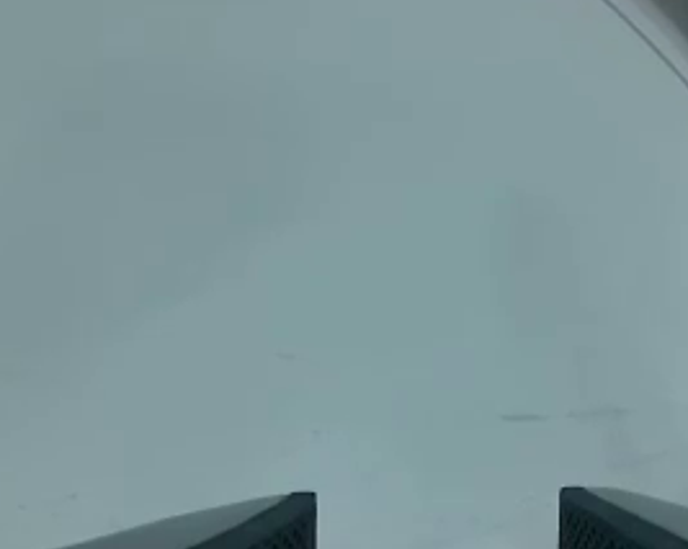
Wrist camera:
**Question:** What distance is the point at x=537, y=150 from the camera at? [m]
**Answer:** I'd say 0.585 metres.

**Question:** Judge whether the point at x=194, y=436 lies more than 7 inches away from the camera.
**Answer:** Yes

